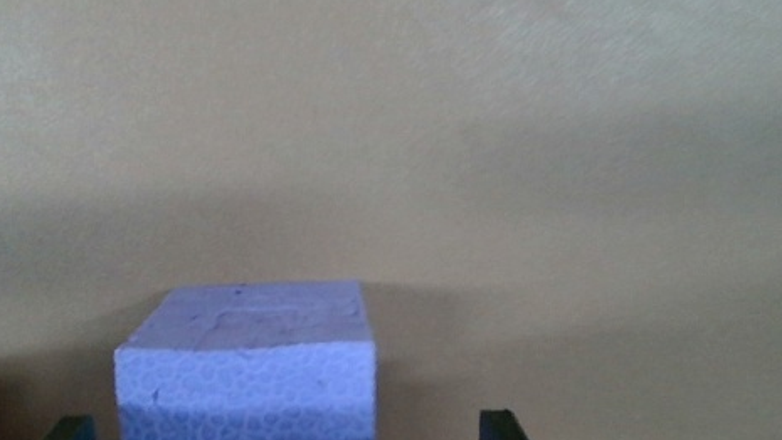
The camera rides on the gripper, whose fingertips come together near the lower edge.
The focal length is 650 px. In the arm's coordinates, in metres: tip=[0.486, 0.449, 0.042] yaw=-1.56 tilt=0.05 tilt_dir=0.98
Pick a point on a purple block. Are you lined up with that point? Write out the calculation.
Purple block: pixel (248, 424)
Where the gripper would land: (290, 420)
Gap right in the picture ≈ -0.008 m
Gap up in the picture ≈ 0.008 m
Picture right, in the arm's axes = (cos(yaw), sin(yaw)) = (cos(-1.56), sin(-1.56)) = (0.011, -1.000)
Picture up, in the arm's axes = (-sin(yaw), cos(yaw)) = (1.000, 0.011)
Move = gap right · picture right + gap up · picture up = -0.008 · (0.011, -1.000) + 0.008 · (1.000, 0.011) = (0.008, 0.008) m
Target = tip + move = (0.486, 0.449) + (0.008, 0.008) = (0.494, 0.457) m
Length of the move = √(0.008² + 0.008²) = 0.011 m
Lined up (within 0.02 m)? 0.011 < 0.02, so yes
